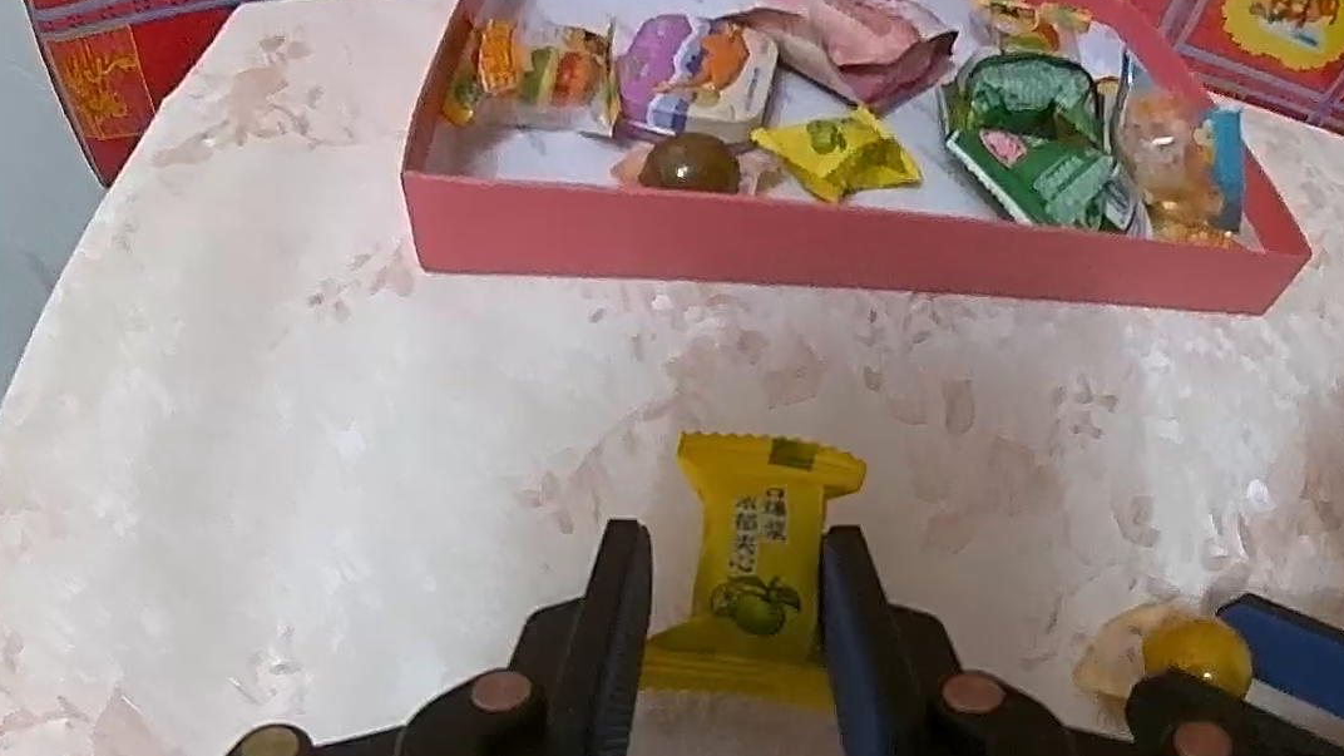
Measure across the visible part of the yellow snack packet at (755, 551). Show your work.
Real size ≈ 4.2 cm
Endpoints: (735, 691), (773, 438)
Size in pixels = √((773 − 735)² + (691 − 438)²) = 256 px
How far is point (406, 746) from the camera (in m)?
0.067
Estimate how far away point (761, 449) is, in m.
0.126
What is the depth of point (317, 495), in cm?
14.7
